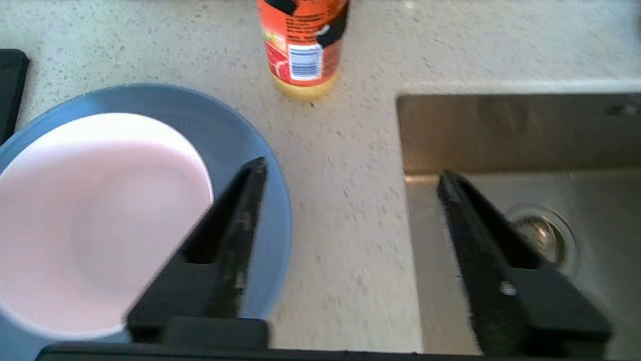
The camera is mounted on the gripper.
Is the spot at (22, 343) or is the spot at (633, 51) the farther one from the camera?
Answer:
the spot at (633, 51)
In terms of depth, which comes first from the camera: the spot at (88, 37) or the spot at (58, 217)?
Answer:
the spot at (58, 217)
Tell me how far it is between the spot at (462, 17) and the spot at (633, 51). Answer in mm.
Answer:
~169mm
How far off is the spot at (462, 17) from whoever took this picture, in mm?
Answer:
~318mm
